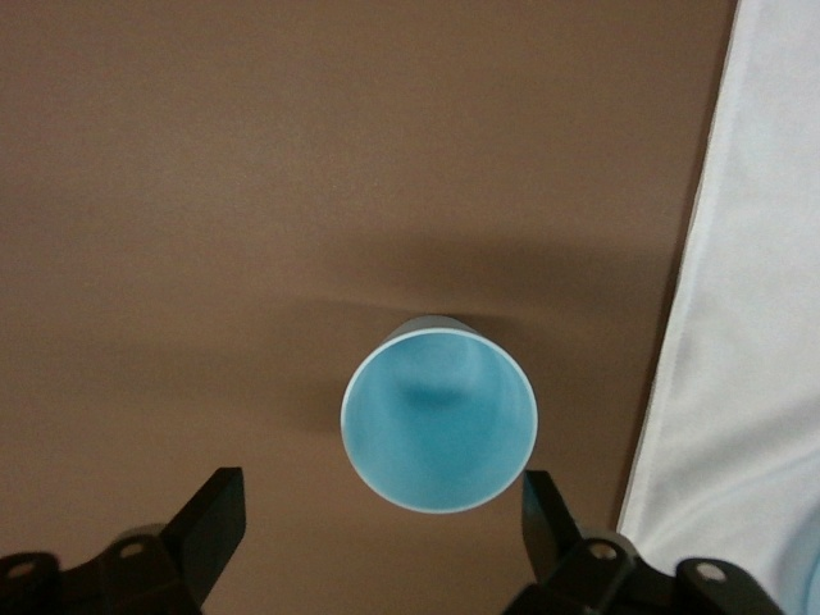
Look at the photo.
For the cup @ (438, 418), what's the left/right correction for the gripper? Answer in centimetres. right 2.3 centimetres
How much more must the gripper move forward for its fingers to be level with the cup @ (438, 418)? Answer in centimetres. 10.2 centimetres
